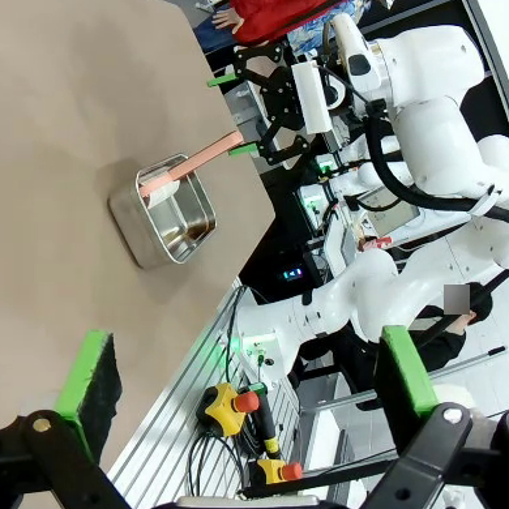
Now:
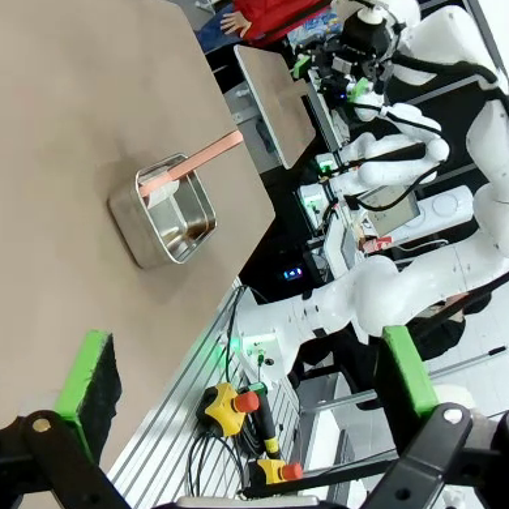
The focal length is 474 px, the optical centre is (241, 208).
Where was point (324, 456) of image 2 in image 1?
[324, 455]
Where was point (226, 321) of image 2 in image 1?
[226, 321]
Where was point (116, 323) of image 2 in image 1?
[117, 322]
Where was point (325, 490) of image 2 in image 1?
[325, 489]
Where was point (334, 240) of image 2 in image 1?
[334, 241]
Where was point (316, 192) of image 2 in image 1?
[316, 192]
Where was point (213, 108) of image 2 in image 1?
[213, 109]
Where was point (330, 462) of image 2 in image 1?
[330, 462]
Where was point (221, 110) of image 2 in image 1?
[221, 110]
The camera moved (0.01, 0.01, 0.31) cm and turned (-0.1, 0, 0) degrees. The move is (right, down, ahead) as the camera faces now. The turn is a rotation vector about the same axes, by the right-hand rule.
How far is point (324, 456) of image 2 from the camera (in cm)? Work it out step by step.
Match in image 1: (324, 455)
Lens distortion: too large to triangulate
Depth ≈ 119.5 cm
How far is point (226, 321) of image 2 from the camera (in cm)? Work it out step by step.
Match in image 1: (226, 321)
Lens distortion: small
Corrected for the turn = (226, 321) rotated by (0.1, 0, 0) degrees = (226, 320)
Disparity in y = 320 - 321 = -1 px, too small to triangulate
Depth ≈ 107.2 cm
